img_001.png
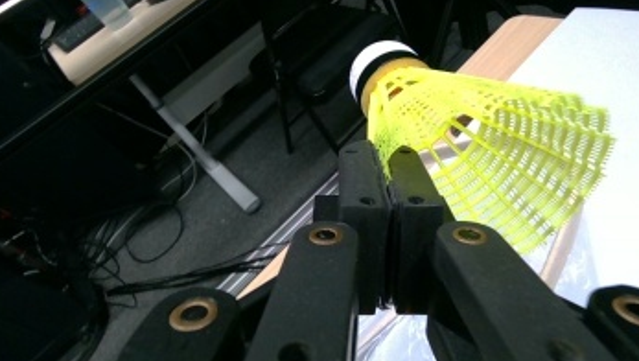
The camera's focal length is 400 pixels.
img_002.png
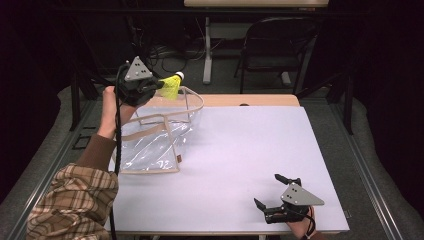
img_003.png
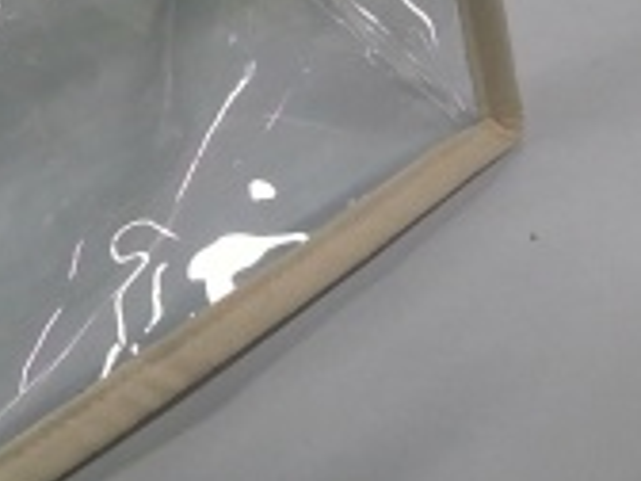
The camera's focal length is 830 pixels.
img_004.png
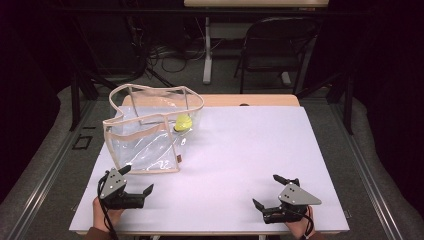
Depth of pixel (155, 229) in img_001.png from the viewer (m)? 1.7 meters
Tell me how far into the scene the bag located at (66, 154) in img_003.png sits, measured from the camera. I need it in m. 0.2 meters
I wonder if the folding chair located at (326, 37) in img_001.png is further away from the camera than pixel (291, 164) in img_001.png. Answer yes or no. No
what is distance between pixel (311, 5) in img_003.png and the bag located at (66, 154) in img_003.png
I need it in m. 0.1 meters
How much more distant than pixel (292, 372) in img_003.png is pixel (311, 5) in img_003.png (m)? 0.1 meters
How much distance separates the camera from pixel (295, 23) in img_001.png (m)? 1.4 meters
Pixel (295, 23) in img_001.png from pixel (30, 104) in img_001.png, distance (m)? 0.9 meters
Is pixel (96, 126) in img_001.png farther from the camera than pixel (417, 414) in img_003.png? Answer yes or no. Yes
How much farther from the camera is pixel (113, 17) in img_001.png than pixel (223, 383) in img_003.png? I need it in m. 0.9 meters
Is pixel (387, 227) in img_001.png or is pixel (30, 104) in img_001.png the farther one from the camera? Pixel (30, 104) in img_001.png
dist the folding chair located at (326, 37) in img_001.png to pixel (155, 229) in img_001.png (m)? 1.1 meters
